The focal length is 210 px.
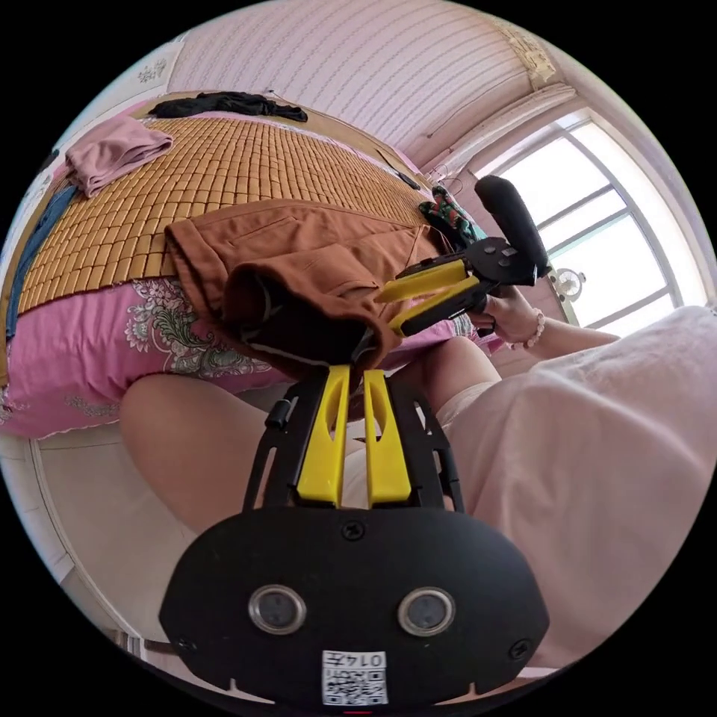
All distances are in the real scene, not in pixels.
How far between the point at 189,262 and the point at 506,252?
34.0 cm

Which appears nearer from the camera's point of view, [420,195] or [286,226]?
[286,226]

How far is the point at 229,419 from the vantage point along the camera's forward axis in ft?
0.669

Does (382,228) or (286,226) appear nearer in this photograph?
(286,226)

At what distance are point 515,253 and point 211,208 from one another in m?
0.408

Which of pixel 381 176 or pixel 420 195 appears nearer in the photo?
pixel 381 176

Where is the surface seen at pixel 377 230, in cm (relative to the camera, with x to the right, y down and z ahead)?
(4.1, -32.1, 43.8)

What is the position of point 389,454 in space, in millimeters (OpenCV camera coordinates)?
(11, 33, 73)

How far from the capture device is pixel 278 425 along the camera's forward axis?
82 mm

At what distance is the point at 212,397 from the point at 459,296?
0.278 metres

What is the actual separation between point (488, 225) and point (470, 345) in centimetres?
171.8

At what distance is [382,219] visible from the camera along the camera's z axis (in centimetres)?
48.8

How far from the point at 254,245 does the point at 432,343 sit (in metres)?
0.444

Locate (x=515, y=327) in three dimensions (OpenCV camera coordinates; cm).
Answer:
(17.7, -4.3, 19.8)

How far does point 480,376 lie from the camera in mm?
402

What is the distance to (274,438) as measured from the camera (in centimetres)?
7.6

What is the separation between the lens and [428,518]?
47 millimetres

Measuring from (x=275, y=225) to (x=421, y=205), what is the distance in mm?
806

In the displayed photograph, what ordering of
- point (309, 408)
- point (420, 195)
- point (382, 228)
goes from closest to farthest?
point (309, 408) → point (382, 228) → point (420, 195)

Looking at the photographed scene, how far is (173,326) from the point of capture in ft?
0.559

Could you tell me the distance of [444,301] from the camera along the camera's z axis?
0.161 meters

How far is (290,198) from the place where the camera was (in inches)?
12.64

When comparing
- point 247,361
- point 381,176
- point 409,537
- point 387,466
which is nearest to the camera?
point 409,537
